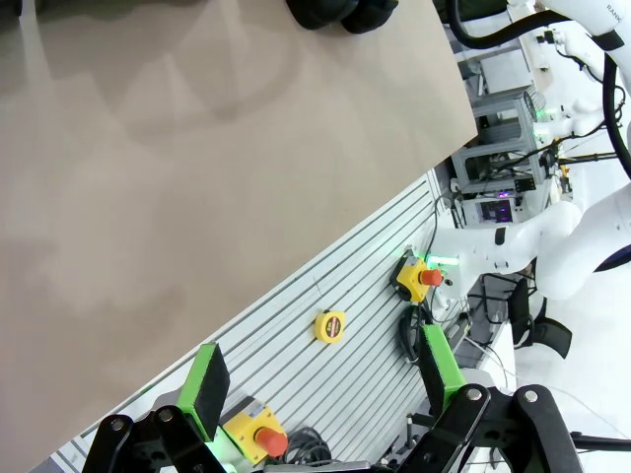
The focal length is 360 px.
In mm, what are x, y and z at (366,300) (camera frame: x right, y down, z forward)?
(101, 122, 750)

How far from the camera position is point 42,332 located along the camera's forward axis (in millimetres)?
242

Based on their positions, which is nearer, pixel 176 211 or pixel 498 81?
pixel 176 211

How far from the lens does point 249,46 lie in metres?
0.399

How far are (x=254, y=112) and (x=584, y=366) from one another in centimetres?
306.3

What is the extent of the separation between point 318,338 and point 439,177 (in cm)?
214.8

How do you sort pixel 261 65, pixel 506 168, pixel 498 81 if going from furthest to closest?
pixel 498 81 → pixel 506 168 → pixel 261 65

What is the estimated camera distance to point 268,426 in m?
0.497

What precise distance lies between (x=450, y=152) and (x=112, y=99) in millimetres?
683

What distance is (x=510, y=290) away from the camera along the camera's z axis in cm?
295.5

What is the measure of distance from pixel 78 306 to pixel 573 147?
3310 mm

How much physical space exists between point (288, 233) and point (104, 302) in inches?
9.07

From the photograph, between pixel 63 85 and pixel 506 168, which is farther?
pixel 506 168

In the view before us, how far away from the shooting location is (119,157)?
298mm

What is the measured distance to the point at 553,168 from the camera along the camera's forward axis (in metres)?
2.280

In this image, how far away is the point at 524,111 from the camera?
203.5 cm

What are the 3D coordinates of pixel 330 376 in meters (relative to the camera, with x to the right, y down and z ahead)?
(0.024, 0.265, 0.676)

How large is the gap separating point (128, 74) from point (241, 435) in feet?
1.607

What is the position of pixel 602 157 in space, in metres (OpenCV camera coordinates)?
(2.099, -0.631, 2.003)

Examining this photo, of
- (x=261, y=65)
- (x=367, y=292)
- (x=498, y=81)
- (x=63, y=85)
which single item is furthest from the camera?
(x=498, y=81)

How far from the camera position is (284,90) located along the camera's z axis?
0.437m

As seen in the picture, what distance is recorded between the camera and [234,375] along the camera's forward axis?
20.87 inches

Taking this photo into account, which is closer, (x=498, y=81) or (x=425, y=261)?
(x=425, y=261)
